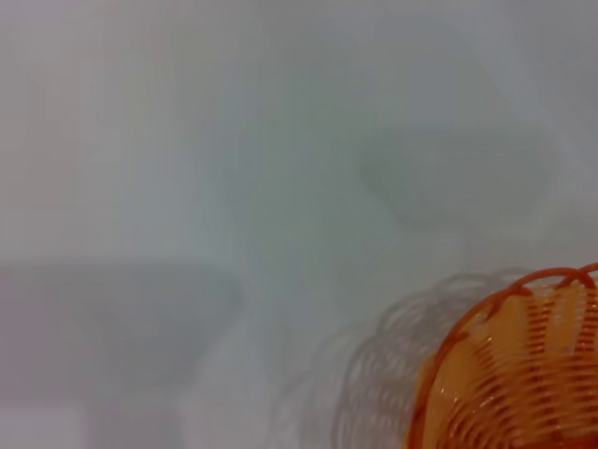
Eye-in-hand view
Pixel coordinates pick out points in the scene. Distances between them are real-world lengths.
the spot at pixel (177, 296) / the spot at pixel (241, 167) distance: 3 inches.
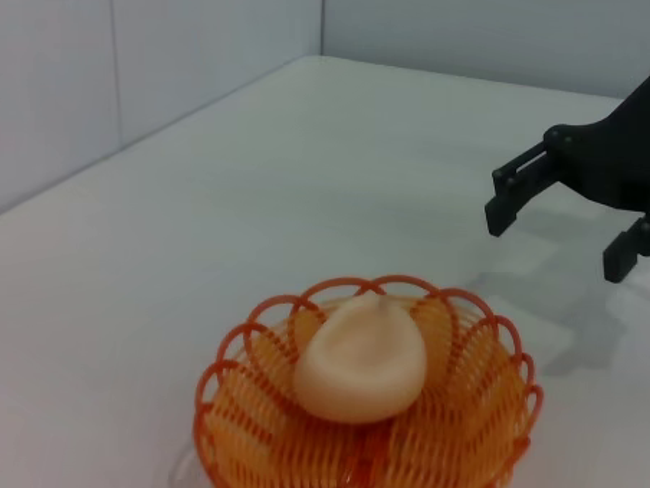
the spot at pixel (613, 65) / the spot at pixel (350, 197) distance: 15 inches.
